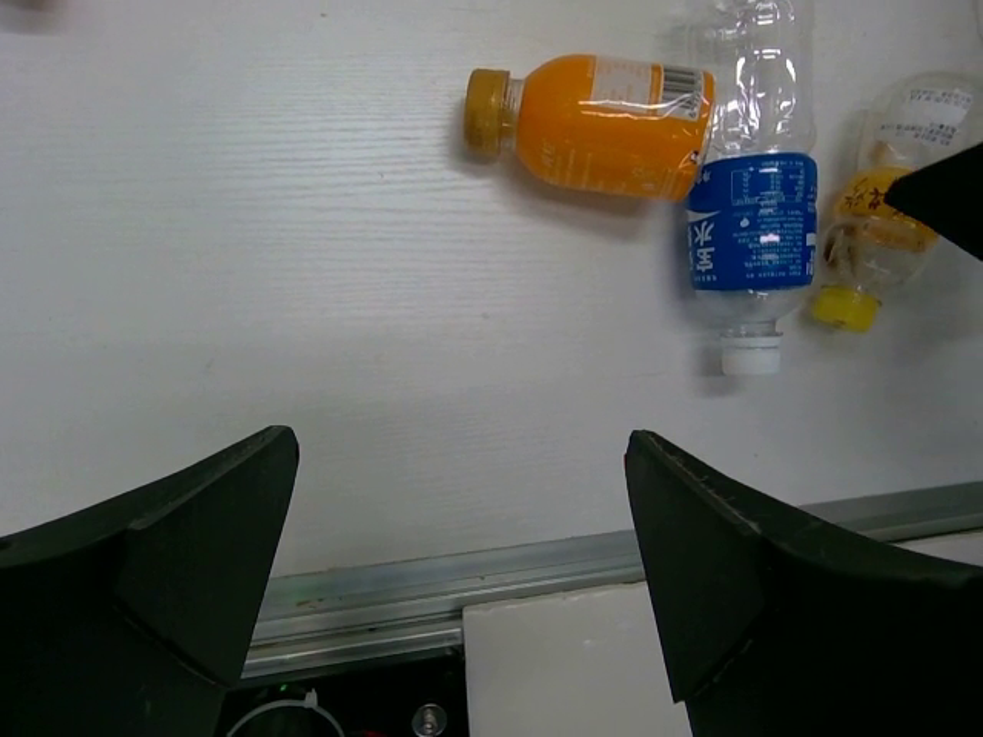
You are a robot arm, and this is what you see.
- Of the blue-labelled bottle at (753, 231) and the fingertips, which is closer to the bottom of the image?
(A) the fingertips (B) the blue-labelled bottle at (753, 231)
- A
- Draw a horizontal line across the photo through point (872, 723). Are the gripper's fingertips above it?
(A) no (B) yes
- B
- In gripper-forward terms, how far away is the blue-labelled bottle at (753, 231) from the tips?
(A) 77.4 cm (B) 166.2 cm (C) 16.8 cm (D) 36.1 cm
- C
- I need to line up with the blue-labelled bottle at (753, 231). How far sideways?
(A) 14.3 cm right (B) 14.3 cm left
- A
